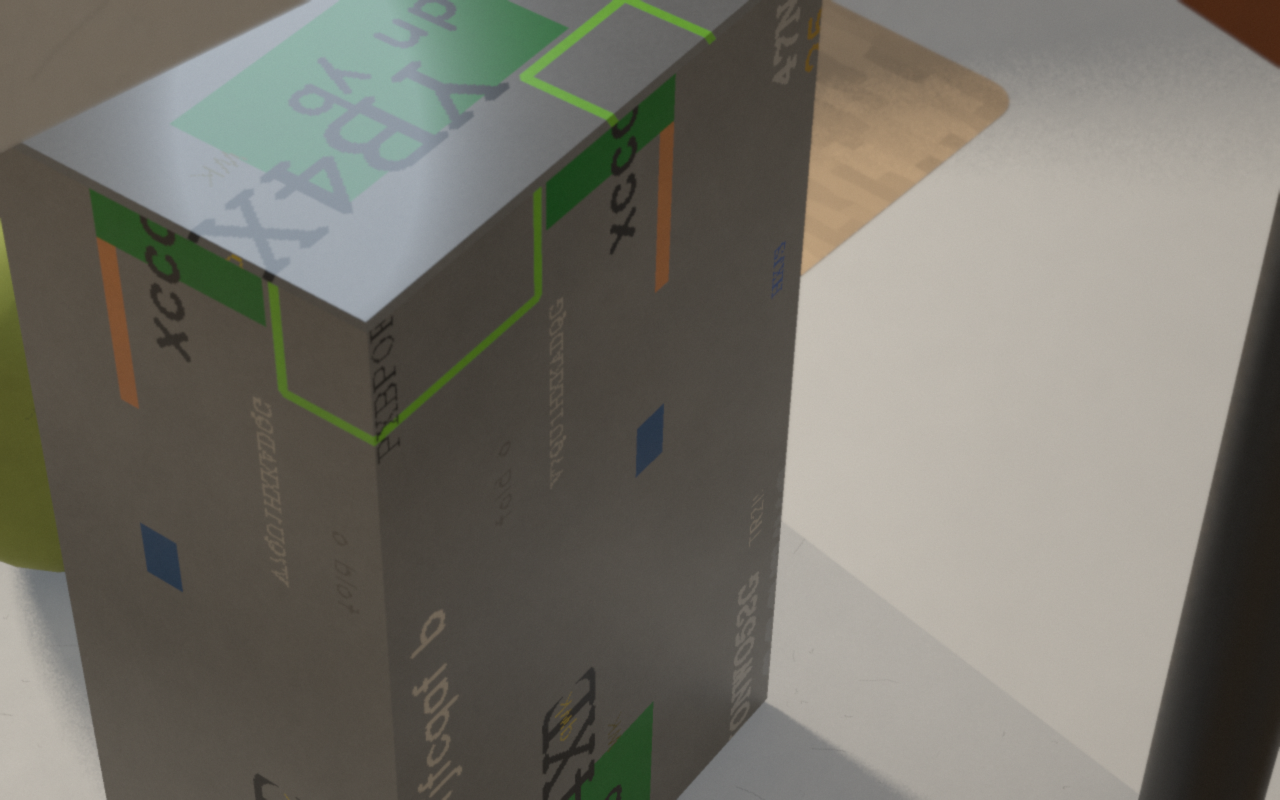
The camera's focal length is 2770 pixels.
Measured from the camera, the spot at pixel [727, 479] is seventeen inches away.
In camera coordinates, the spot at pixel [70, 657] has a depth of nineteen inches.
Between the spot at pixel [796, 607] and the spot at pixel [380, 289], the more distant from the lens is the spot at pixel [796, 607].
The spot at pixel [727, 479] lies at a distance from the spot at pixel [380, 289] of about five inches.
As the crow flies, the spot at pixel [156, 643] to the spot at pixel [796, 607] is six inches.
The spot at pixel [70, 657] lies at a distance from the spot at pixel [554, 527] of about six inches.
